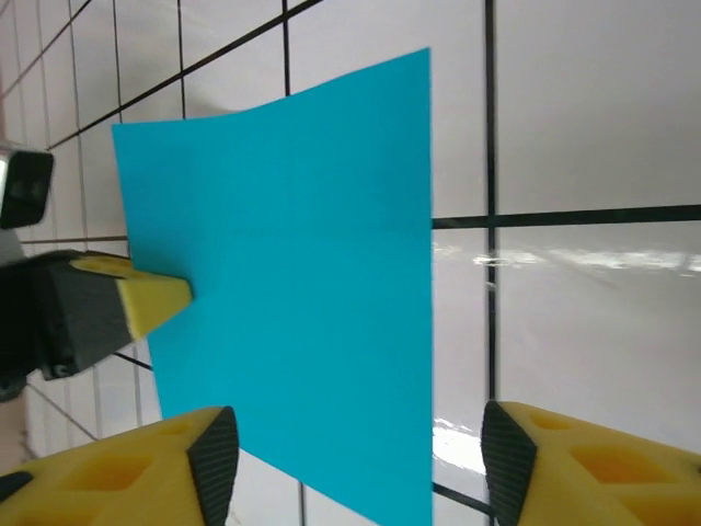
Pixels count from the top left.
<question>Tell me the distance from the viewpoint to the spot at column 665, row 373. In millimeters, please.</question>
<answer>113 mm</answer>
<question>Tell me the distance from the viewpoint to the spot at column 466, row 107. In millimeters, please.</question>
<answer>145 mm</answer>
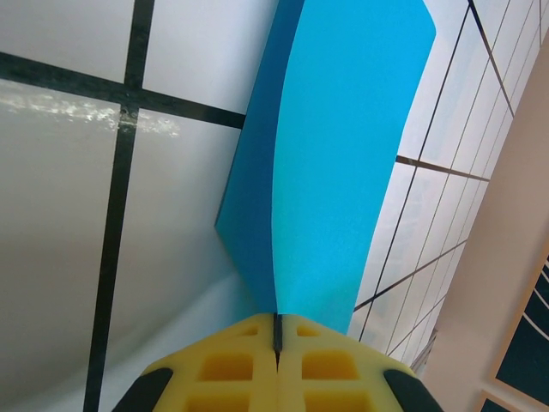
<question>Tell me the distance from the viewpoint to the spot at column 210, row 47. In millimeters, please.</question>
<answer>79 mm</answer>
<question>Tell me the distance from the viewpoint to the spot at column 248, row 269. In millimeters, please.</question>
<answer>103 mm</answer>
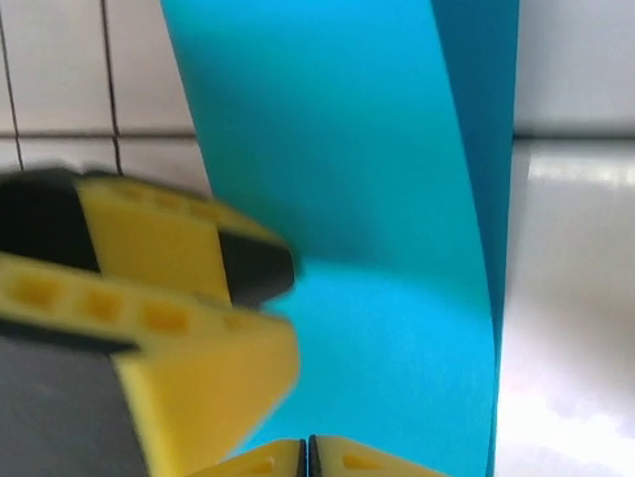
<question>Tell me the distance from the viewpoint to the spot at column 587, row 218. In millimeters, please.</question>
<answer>103 mm</answer>
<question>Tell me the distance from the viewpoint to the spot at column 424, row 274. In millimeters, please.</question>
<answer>125 mm</answer>
